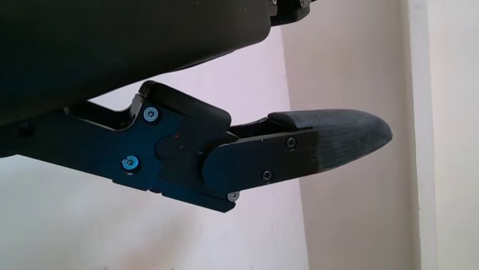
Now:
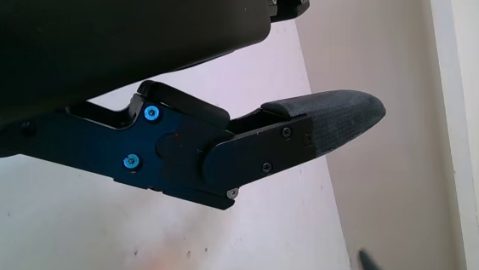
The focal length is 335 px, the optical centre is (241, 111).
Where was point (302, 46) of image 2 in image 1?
[286, 78]
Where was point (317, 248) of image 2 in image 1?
out of view
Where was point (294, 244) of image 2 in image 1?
out of view
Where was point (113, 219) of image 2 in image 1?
[87, 236]
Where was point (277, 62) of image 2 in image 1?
[261, 92]
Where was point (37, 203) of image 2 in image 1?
[18, 218]
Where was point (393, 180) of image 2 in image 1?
[360, 215]
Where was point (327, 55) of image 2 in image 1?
[308, 89]
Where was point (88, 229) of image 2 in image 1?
[63, 245]
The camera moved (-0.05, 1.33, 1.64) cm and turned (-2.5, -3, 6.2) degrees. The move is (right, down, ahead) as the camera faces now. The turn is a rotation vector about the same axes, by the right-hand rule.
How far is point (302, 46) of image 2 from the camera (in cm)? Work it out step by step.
In image 1: (286, 78)
Lens distortion: small
With the camera's turn undone = (286, 78) rotated by (2.5, 3, -6.2) degrees = (300, 57)
Parallax in y = 57 - 46 = 11 px
Pixels from centre = 57 - 111 = -54 px
Depth = (focal length * move down - pixels from centre * move ahead) / parallax = (335 * 1.33 - (-54) * 1.64) / 11 = (445.55 - (-88.56)) / 11 = 534.11 / 11 = 48.6 cm
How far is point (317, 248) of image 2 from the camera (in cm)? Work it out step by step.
In image 1: out of view, so can't triangulate
Estimated depth ≈ 48.0 cm
